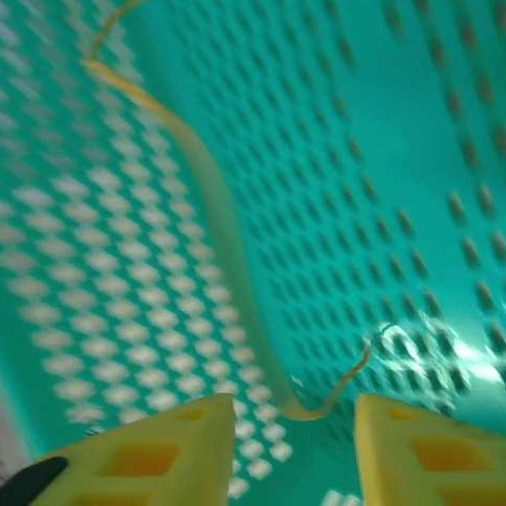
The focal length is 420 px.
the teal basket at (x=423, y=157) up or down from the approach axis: up
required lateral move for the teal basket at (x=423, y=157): right
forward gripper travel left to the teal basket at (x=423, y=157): 63 mm
